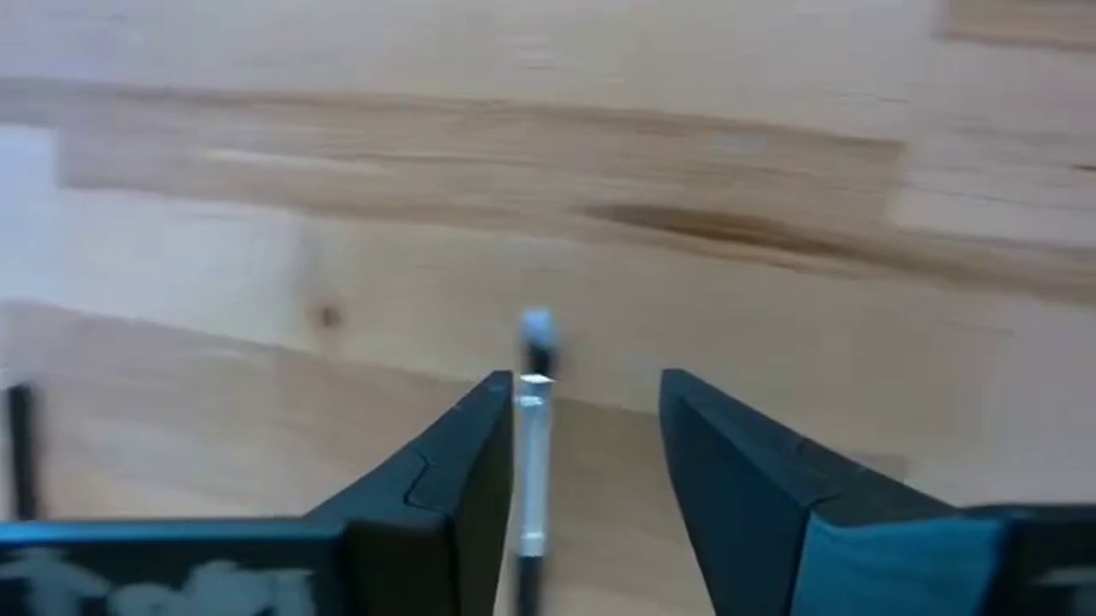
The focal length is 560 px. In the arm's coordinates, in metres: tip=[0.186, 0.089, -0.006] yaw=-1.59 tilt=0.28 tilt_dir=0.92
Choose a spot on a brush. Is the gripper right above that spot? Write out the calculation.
Brush: at (533, 435)
Spot straight below the gripper: (607, 375)
Offset right in the image ~ -0.016 m
Offset up in the image ~ -0.014 m
Image right, in the arm's axes = (cos(yaw), sin(yaw)) = (cos(-1.59), sin(-1.59)) = (-0.019, -1.000)
Image up, in the arm's axes = (-sin(yaw), cos(yaw)) = (1.000, -0.019)
Move = offset right * image right + offset up * image up = -0.016 * (-0.019, -1.000) + (-0.014) * (1.000, -0.019) = (-0.014, 0.016) m
New position = tip + move = (0.186, 0.089) + (-0.014, 0.016) = (0.172, 0.105) m
Length of the move = sqrt((-0.014)**2 + 0.016**2) = 0.021 m
Lined up (within 0.02 m)? 0.021 >= 0.02, so no
